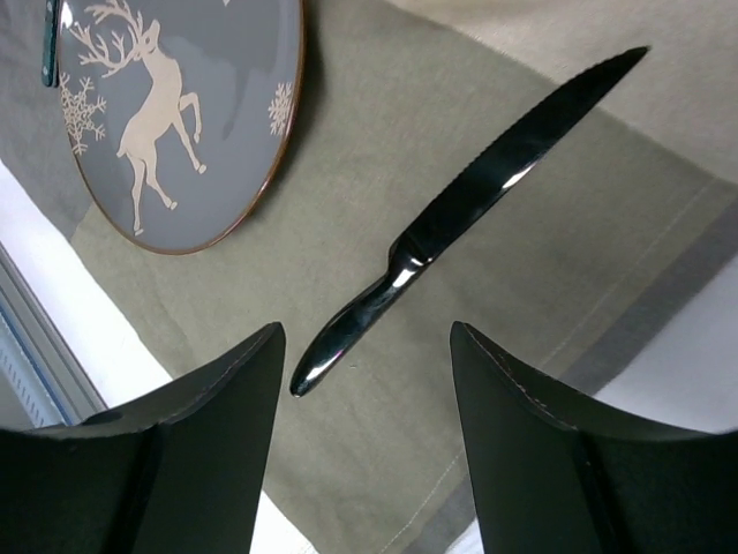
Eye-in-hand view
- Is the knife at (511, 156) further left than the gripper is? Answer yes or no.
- no
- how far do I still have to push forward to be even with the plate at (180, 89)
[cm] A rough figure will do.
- 18 cm
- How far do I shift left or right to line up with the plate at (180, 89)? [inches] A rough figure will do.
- left by 4 in
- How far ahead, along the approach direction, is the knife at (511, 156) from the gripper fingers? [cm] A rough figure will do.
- 7 cm
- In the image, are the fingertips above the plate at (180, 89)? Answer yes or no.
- no
